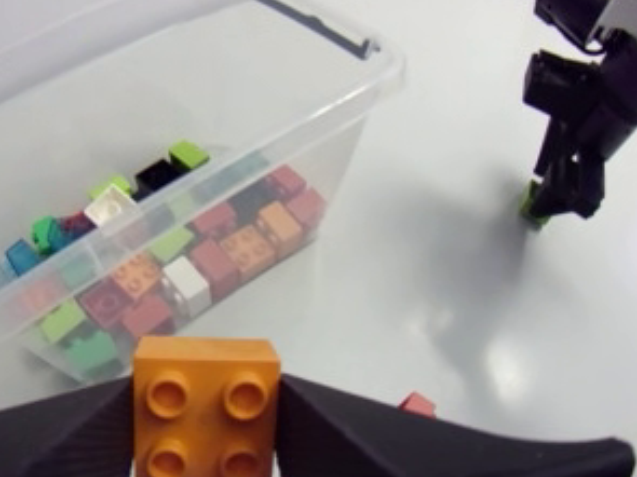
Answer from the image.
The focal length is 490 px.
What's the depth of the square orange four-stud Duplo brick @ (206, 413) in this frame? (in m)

0.094

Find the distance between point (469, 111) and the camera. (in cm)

54.2

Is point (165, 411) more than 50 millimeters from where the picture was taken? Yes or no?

yes

